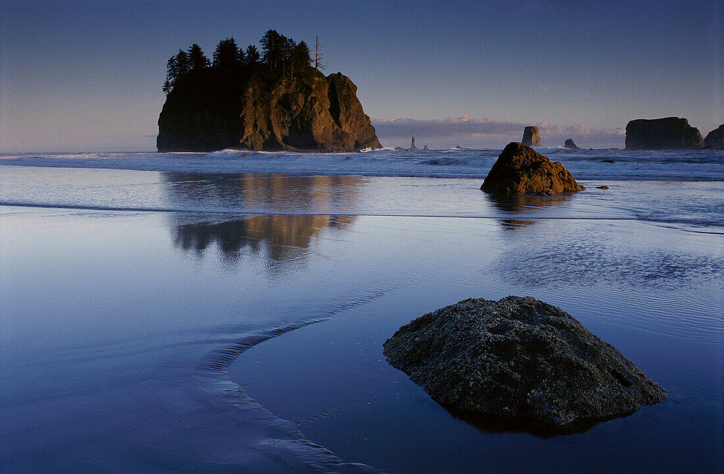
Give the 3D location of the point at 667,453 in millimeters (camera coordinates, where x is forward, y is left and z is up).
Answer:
(1871, -1138, -808)

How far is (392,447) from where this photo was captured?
1.88 metres

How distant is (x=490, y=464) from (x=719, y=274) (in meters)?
3.82

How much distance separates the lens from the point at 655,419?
210 centimetres

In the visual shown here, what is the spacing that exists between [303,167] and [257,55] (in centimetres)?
4609

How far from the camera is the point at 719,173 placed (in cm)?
1925

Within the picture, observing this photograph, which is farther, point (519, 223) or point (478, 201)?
point (478, 201)

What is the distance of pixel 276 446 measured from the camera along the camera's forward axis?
6.12 feet

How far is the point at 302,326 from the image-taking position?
3.11 metres

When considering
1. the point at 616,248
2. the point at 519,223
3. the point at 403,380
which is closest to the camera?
the point at 403,380

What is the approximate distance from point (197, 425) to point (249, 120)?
5997 cm

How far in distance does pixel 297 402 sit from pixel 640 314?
8.11ft

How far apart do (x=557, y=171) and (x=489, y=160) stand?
1292cm

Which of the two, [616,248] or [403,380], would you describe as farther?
[616,248]

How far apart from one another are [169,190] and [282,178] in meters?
6.13

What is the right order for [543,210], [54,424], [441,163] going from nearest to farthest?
[54,424]
[543,210]
[441,163]

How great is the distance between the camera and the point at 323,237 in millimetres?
6090

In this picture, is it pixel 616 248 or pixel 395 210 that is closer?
pixel 616 248

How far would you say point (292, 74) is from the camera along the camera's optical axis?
63312mm

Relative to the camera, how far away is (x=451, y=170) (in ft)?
75.6

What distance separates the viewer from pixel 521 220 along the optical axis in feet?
25.7

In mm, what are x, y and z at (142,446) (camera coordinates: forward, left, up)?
(1873, 818, -781)

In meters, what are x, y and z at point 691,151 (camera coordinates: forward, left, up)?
(36.25, -23.77, 6.15)
